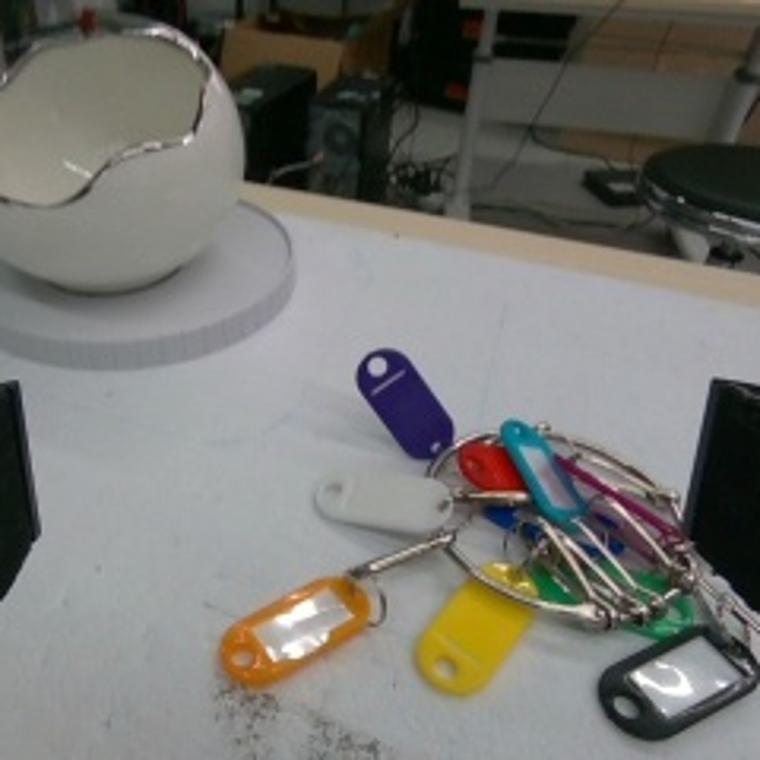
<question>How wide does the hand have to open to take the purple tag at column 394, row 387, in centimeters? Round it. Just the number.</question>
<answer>2</answer>
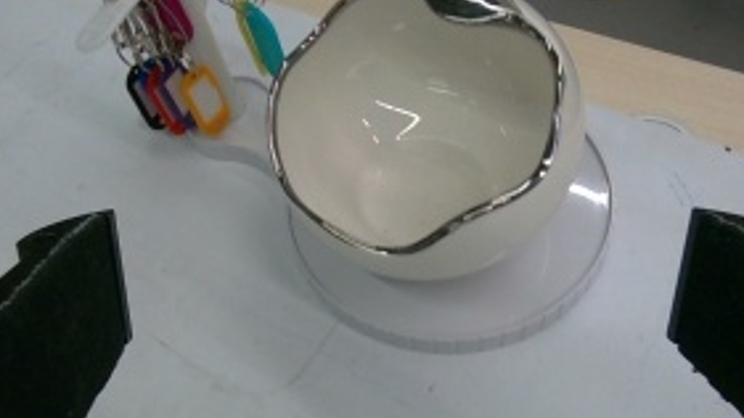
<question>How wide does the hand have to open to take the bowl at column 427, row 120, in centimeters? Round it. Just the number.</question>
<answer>12</answer>
